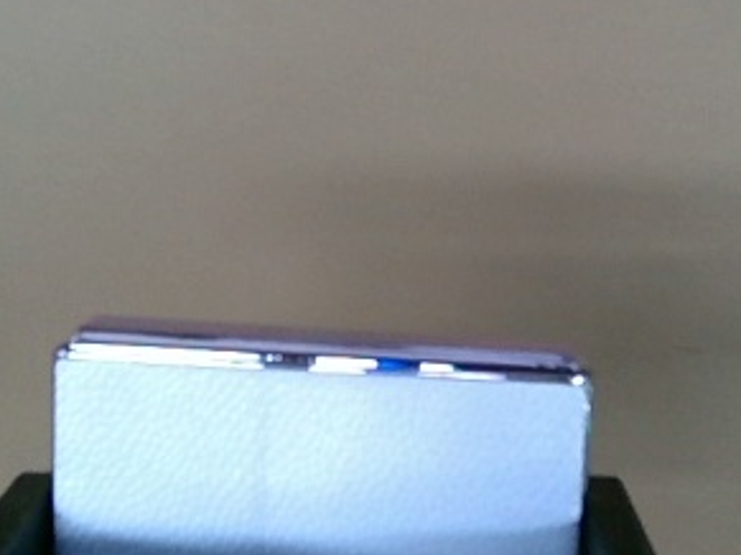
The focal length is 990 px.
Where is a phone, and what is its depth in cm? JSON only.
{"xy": [317, 530], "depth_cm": 13.5}
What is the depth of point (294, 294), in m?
0.428
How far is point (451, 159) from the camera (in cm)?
42.4
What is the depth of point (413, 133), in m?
0.421
